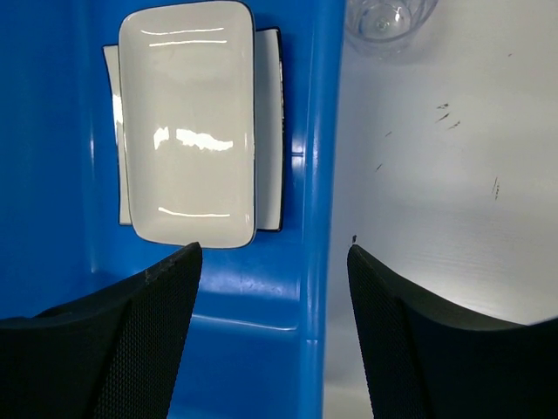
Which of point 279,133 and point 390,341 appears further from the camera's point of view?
point 279,133

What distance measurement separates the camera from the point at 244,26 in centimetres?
33.5

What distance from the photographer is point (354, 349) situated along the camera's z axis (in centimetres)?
40.6

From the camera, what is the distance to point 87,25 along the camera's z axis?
1.393 feet

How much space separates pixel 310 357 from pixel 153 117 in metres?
0.288

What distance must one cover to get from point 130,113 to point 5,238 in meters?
0.191

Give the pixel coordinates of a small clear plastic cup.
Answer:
[388, 21]

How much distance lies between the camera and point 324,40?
23.0 cm

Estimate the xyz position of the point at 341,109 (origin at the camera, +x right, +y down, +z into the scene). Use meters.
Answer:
(0.059, -0.106, 0.372)

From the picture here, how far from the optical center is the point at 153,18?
353 mm

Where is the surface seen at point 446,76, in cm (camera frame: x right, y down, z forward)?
(16.2, -13.2, 34.4)

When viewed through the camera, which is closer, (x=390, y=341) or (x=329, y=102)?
(x=390, y=341)

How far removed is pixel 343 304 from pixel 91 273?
0.346 metres

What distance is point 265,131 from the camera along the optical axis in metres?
0.367

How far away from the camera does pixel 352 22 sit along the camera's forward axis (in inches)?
14.03

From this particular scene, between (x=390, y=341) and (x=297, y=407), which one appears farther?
(x=297, y=407)

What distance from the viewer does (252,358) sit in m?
0.385

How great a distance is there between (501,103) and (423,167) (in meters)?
0.095
